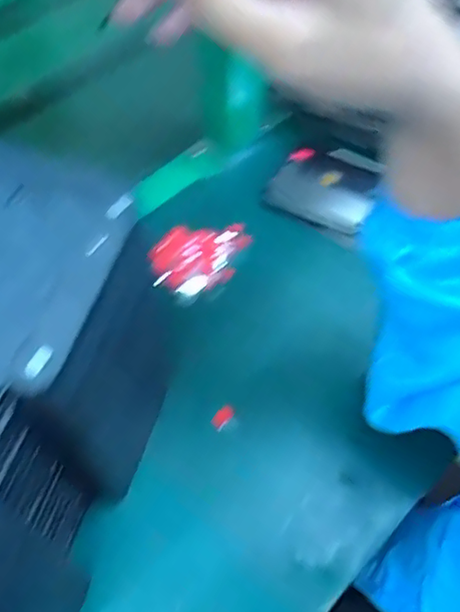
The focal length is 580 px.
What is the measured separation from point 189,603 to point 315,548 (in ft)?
0.294

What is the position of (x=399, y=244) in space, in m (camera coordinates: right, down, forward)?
(0.087, -0.032, 0.302)

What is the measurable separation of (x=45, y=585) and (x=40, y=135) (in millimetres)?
439

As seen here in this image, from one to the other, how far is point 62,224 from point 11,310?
1.77 inches

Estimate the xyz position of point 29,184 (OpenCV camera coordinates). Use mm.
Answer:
(-94, -57, 262)

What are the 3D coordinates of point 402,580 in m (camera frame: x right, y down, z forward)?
(0.111, 0.176, 0.397)

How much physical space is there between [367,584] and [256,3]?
39.5 centimetres

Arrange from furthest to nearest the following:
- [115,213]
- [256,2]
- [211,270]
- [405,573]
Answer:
[211,270] > [405,573] > [115,213] > [256,2]

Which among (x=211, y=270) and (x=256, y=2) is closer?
(x=256, y=2)

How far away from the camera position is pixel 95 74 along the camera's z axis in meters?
0.557

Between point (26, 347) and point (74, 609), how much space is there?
0.225 metres

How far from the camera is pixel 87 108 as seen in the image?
581 mm

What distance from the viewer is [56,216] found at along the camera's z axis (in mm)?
253

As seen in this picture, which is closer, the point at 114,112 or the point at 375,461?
the point at 375,461

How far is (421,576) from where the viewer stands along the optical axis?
1.235ft

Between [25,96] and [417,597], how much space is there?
0.558m

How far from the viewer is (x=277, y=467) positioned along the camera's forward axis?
443mm

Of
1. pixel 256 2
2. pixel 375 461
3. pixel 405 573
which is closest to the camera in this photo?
pixel 256 2

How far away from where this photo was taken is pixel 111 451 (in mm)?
418

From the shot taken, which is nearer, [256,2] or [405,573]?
[256,2]

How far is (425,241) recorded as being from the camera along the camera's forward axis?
0.962ft

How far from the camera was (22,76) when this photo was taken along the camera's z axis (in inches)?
22.72

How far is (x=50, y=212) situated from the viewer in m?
0.254
